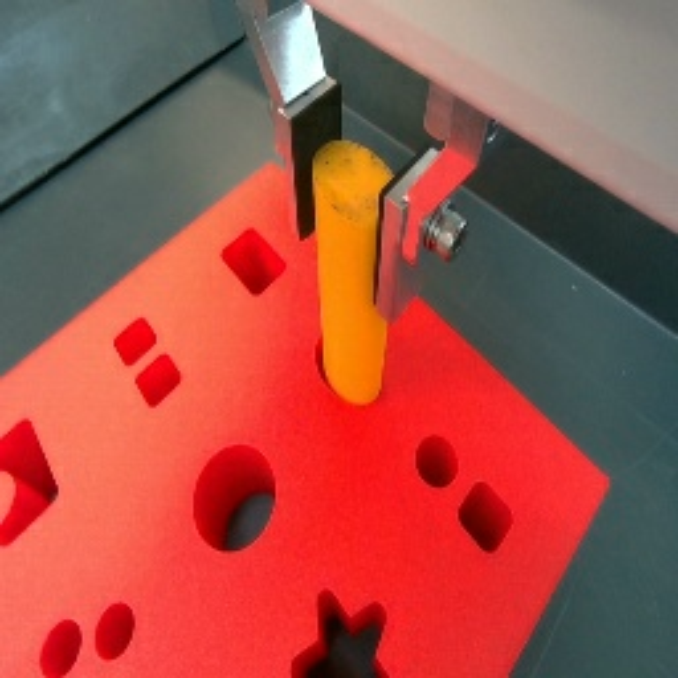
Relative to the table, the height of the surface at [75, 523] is 4.9 cm.
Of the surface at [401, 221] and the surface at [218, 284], the surface at [218, 284] is lower.
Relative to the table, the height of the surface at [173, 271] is 4.8 cm.
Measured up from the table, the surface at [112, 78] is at 2.1 cm.
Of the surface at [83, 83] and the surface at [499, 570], the surface at [83, 83] is lower.
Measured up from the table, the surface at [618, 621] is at 0.0 cm.
